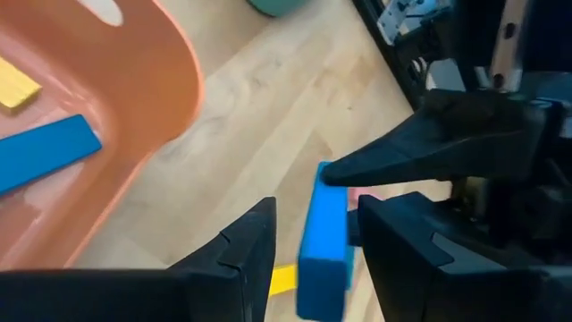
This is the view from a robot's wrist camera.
- the blue bar at pixel [45, 156] sideways distance from gripper (centimeters; count right as positive): -16.7
- axial distance tip to the blue bar at pixel [45, 156] (centimeters): 7.7
